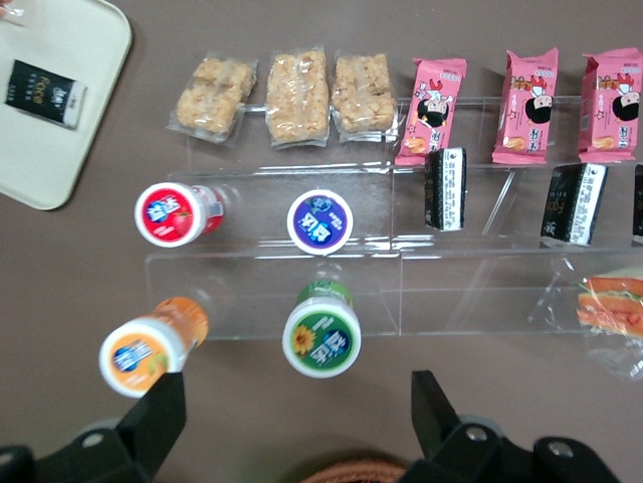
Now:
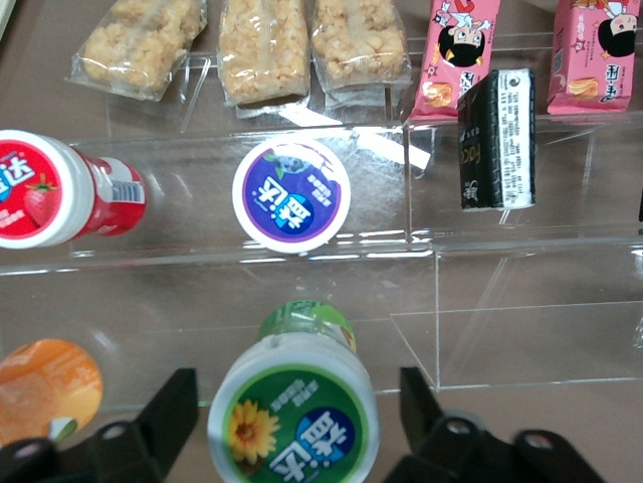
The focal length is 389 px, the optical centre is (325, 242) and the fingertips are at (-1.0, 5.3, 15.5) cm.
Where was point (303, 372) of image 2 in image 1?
[327, 314]
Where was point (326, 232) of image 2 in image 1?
[338, 244]
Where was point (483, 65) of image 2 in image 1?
[447, 126]
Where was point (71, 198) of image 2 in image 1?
[199, 220]
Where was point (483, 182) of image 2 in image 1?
[433, 213]
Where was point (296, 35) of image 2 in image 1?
[321, 99]
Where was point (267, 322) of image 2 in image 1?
[303, 292]
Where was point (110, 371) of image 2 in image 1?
[212, 316]
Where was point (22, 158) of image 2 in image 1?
[173, 198]
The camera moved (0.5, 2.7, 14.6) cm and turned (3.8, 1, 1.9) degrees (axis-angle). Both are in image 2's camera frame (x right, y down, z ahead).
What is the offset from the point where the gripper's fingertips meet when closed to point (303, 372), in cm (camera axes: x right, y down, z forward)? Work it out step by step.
Match in image 1: (327, 314)
Lens distortion: small, but the point shifts too little to triangulate reliably
Depth ≈ 11.8 cm
Right of the camera = (x - centre x) * depth / focal length = (303 - 325) * 11.8 / 389 = -0.7 cm
Down from the camera = (y - centre y) * depth / focal length = (372 - 242) * 11.8 / 389 = 3.9 cm
From the fingertips = (right, down, depth) - fingertips = (-0.7, 3.9, 11.8) - (-1.0, 5.3, 15.5) = (0.3, -1.4, -3.7) cm
Between the fingers? maybe
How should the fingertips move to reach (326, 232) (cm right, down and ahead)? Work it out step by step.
Match in image 1: (338, 244)
Lens distortion: small
With the camera's turn undone = (338, 244) rotated by (-3.8, -1, -1.9) degrees = (332, 270)
Shift in y = 270 - 232 = 38 px
Pixels from centre = 270 - 242 = 28 px
Depth = (focal length * move down - pixels from centre * move ahead) / shift = (389 * 2.7 - 28 * 14.6) / 38 = (1050.3 - 408.8) / 38 = 641.5 / 38 = 16.9 cm
Right of the camera = (x - centre x) * depth / focal length = (326 - 325) * 16.9 / 389 = 0.0 cm
Down from the camera = (y - centre y) * depth / focal length = (232 - 242) * 16.9 / 389 = -0.4 cm
From the fingertips = (right, down, depth) - fingertips = (0.0, -0.4, 16.9) - (-1.0, 5.3, 15.5) = (1.0, -5.7, 1.4) cm
Between the fingers? no
